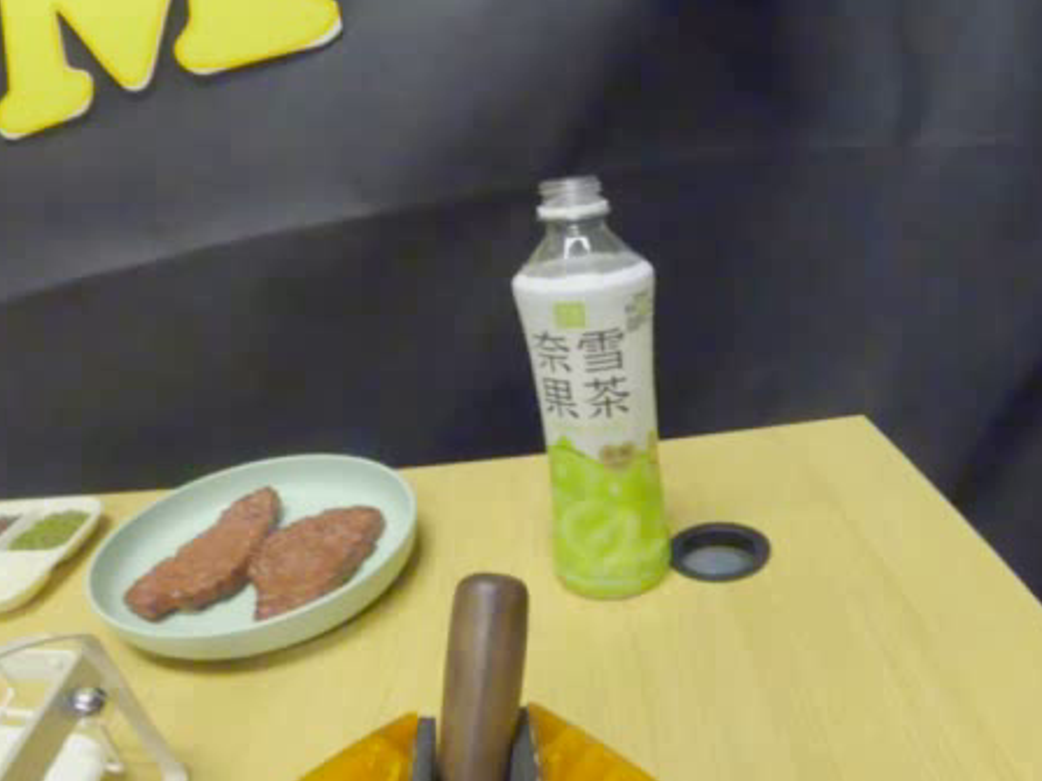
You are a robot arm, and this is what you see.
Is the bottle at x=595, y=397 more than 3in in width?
no
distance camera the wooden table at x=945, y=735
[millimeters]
~229mm
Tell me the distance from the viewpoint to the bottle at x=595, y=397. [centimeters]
~31.5cm
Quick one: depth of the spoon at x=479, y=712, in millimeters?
~124mm
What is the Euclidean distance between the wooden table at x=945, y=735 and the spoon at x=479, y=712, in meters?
~0.228m
